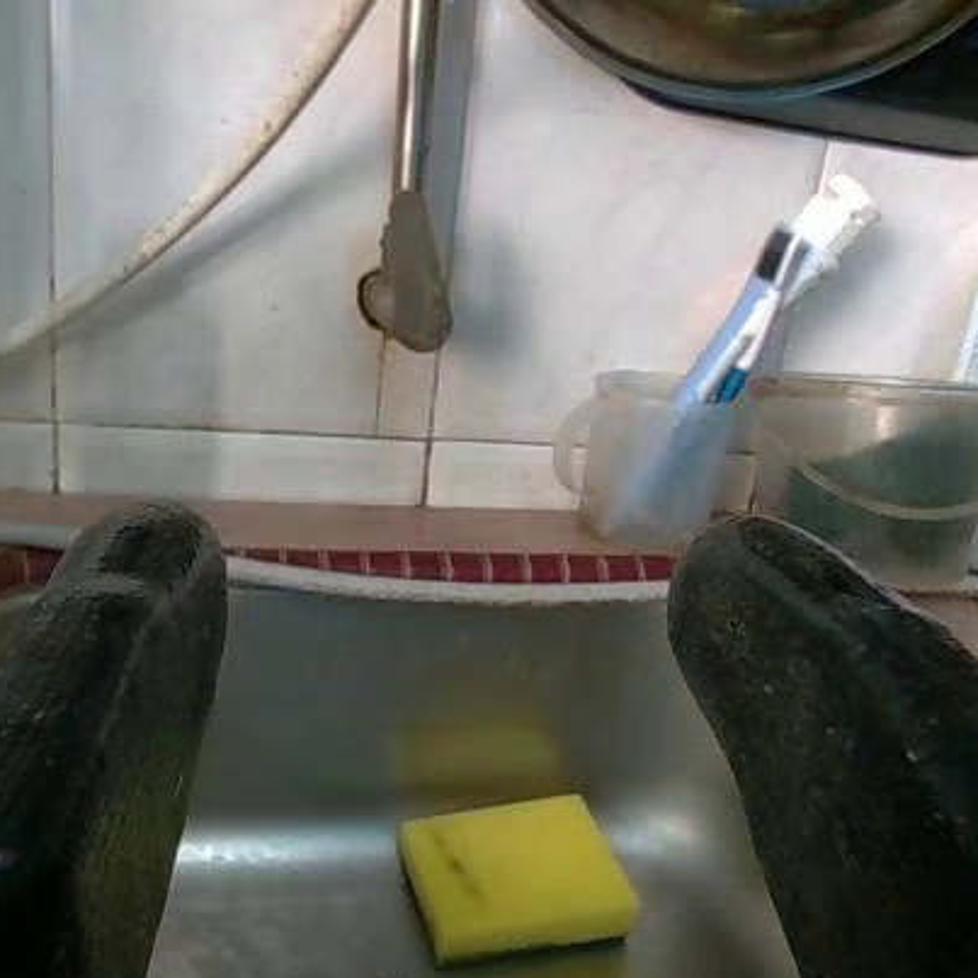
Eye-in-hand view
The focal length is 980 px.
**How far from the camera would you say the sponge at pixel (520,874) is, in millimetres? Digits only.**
455

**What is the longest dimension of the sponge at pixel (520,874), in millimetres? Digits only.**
100

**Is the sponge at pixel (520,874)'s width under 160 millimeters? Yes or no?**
yes

